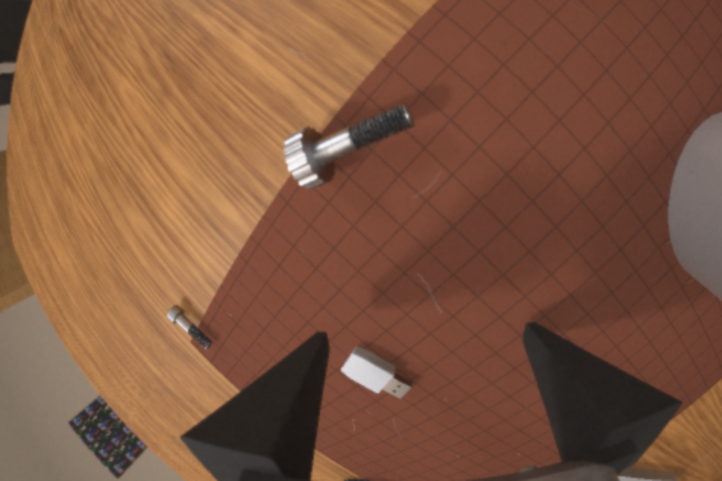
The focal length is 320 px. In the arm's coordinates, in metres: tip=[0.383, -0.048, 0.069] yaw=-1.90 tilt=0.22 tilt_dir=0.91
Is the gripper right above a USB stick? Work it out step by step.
USB stick: at (375, 374)
Going straight down, the gripper lands at: (431, 324)
Offset right in the picture ≈ -0.027 m
Offset up in the picture ≈ -0.029 m
Picture right, in the arm's axes = (cos(yaw), sin(yaw)) = (cos(-1.90), sin(-1.90)) = (-0.323, -0.946)
Picture up, in the arm's axes = (-sin(yaw), cos(yaw)) = (0.946, -0.323)
Move = offset right * picture right + offset up * picture up = -0.027 * (-0.323, -0.946) + (-0.029) * (0.946, -0.323) = (-0.019, 0.035) m
Goal = tip + move = (0.383, -0.048) + (-0.019, 0.035) = (0.364, -0.013) m
Length of the move = sqrt((-0.019)^2 + 0.035^2) = 0.040 m
Lined up (within 0.02 m)? 0.040 >= 0.02, so no
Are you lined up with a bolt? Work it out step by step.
Bolt: at (352, 138)
Going straight down, the gripper lands at: (431, 324)
Offset right in the picture ≈ -0.027 m
Offset up in the picture ≈ 0.085 m
Picture right, in the arm's axes = (cos(yaw), sin(yaw)) = (cos(-1.90), sin(-1.90)) = (-0.323, -0.946)
Picture up, in the arm's axes = (-sin(yaw), cos(yaw)) = (0.946, -0.323)
Move = offset right * picture right + offset up * picture up = -0.027 * (-0.323, -0.946) + 0.085 * (0.946, -0.323) = (0.089, -0.002) m
Goal = tip + move = (0.383, -0.048) + (0.089, -0.002) = (0.472, -0.050) m
Length of the move = sqrt(0.089^2 + (-0.002)^2) = 0.089 m
Lined up (within 0.02 m)? 0.089 >= 0.02, so no
